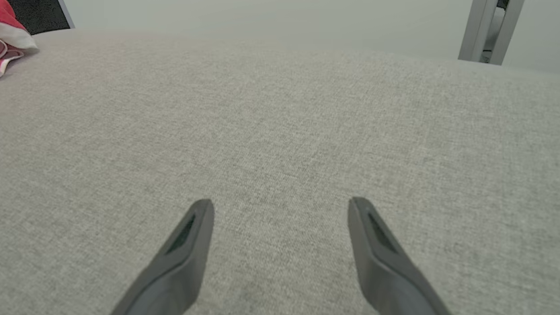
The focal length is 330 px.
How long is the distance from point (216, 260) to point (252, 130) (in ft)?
0.295

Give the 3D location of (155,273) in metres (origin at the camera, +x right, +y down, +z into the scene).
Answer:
(-0.029, 0.027, 0.075)

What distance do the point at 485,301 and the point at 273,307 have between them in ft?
0.230

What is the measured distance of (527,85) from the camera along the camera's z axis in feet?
0.786

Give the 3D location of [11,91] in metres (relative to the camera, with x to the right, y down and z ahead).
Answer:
(-0.228, -0.056, 0.279)

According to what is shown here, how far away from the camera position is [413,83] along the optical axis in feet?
0.801

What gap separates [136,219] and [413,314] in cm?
12.3

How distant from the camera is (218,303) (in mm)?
113

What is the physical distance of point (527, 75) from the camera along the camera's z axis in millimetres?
260

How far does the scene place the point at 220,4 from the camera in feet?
2.265

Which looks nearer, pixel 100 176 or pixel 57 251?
pixel 57 251

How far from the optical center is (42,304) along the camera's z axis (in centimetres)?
11.9

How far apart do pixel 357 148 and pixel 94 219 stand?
0.436 feet

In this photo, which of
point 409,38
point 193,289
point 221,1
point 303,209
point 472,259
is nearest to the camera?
point 193,289

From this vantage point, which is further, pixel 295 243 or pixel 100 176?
pixel 100 176

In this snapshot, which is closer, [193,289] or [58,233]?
[193,289]

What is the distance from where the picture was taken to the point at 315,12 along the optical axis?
61.4 centimetres

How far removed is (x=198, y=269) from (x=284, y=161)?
0.309 feet

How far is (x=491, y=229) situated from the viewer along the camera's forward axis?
129 millimetres

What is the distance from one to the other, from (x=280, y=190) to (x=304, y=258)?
0.126 ft

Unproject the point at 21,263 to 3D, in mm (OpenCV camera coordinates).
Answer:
(-109, 45, 134)

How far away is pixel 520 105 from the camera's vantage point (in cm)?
21.0

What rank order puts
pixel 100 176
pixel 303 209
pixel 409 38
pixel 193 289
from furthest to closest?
1. pixel 409 38
2. pixel 100 176
3. pixel 303 209
4. pixel 193 289
